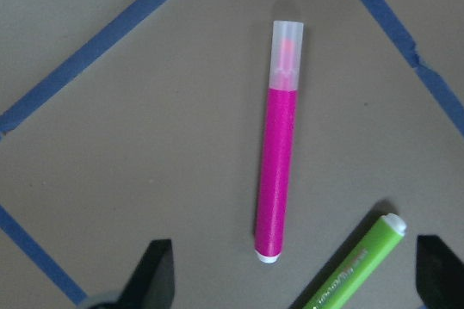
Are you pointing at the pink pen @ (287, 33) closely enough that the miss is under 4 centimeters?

no

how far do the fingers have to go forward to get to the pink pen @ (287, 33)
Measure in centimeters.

5.3 centimeters

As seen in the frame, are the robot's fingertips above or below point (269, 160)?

below

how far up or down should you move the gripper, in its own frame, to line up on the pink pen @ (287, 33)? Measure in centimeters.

up: 8.8 centimeters

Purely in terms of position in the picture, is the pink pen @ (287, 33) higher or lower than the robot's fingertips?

higher

